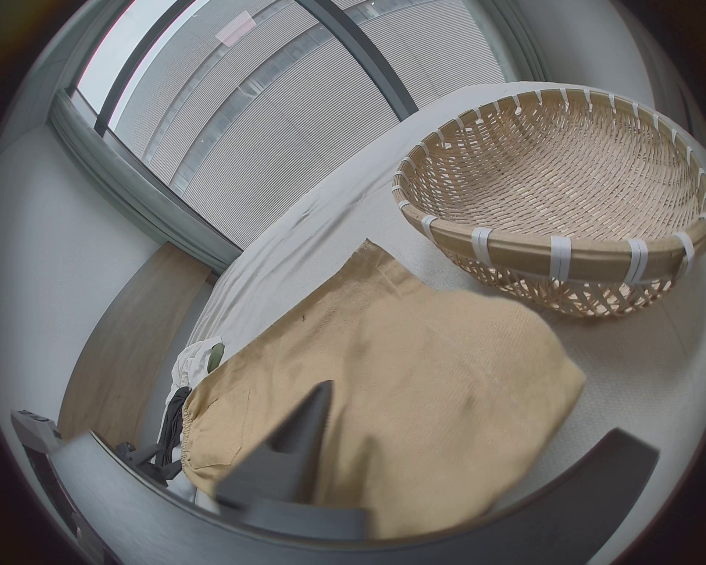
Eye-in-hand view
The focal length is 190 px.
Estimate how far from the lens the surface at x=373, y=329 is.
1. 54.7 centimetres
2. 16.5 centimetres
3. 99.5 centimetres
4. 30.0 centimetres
2. 16.5 centimetres
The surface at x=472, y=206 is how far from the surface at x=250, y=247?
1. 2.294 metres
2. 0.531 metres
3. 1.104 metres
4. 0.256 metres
3. 1.104 metres
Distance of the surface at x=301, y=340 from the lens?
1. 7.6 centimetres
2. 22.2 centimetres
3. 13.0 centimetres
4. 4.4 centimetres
2. 22.2 centimetres
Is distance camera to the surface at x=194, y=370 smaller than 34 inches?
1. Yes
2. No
1. Yes
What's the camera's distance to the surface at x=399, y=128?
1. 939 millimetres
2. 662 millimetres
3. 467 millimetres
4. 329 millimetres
2. 662 millimetres
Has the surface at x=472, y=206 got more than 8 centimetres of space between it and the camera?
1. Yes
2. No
1. Yes
